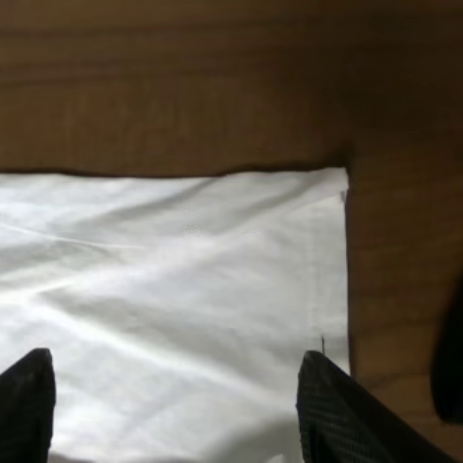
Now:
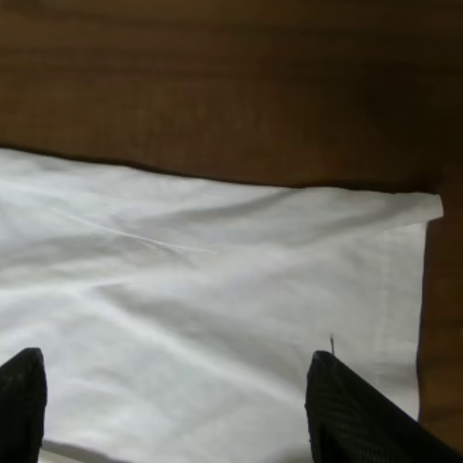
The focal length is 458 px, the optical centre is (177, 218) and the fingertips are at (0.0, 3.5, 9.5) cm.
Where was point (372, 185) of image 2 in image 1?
[289, 165]
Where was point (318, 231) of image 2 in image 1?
[239, 215]
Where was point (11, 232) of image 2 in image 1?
out of view
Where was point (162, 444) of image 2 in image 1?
[116, 439]
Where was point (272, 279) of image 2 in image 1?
[203, 267]
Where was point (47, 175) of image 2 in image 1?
out of view
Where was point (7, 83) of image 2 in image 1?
out of view
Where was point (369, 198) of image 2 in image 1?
[284, 178]
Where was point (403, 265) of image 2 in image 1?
[326, 240]
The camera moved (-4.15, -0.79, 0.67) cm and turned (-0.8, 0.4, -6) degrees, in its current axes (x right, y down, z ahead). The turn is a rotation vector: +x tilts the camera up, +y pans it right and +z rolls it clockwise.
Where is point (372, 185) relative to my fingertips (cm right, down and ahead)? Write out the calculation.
Same point in image 1: (289, 165)
Lens distortion: small
Without the rotation = (289, 165) rotated by (0.8, -0.4, 6) degrees = (291, 170)
Disparity in x = 291 - 372 = -81 px
Pixels from centre = 291 - 177 = 114 px
Depth = (focal length * move right - pixels from centre * move ahead) / disparity = (458 * (-4.15) - 114 * 0.67) / (-81) = (-1900.7 - 76.38) / (-81) = -1977.08 / (-81) = 24.4 cm
Right of the camera = (x - centre x) * depth / focal length = (372 - 177) * 24.4 / 458 = 10.4 cm
Down from the camera = (y - centre y) * depth / focal length = (185 - 218) * 24.4 / 458 = -1.8 cm
From the fingertips = (right, down, depth) - fingertips = (10.4, -1.8, 24.4) - (0.0, 3.5, 9.5) = (10.4, -5.3, 14.9) cm
Between the fingers? no
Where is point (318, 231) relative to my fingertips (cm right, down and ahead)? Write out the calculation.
Same point in image 1: (239, 215)
Lens distortion: small
Without the rotation = (239, 215) rotated by (0.8, -0.4, 6) degrees = (236, 215)
Disparity in x = 236 - 318 = -82 px
Pixels from centre = 236 - 177 = 59 px
Depth = (focal length * move right - pixels from centre * move ahead) / disparity = (458 * (-4.15) - 59 * 0.67) / (-82) = (-1900.7 - 39.53) / (-82) = -1940.23 / (-82) = 23.7 cm
Right of the camera = (x - centre x) * depth / focal length = (318 - 177) * 23.7 / 458 = 7.3 cm
Down from the camera = (y - centre y) * depth / focal length = (231 - 218) * 23.7 / 458 = 0.7 cm
From the fingertips = (right, down, depth) - fingertips = (7.3, 0.7, 23.7) - (0.0, 3.5, 9.5) = (7.3, -2.8, 14.2) cm
Between the fingers? no
